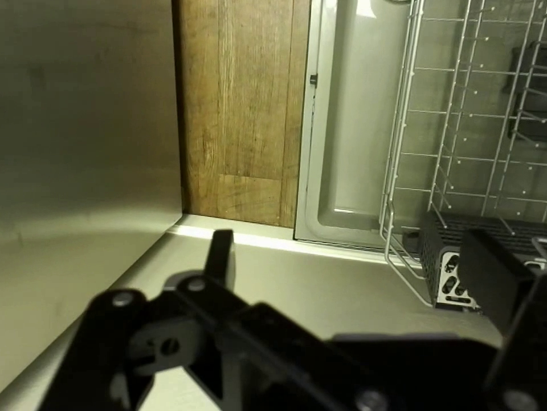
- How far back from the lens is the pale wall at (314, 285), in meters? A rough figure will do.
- 0.78 m
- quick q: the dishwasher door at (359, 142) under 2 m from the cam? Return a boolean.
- True
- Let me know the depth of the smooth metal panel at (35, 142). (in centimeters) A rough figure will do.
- 48 cm
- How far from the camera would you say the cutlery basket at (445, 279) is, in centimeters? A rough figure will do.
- 55 cm
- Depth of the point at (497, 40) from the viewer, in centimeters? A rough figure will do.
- 63 cm
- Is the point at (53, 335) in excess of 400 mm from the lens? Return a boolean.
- True
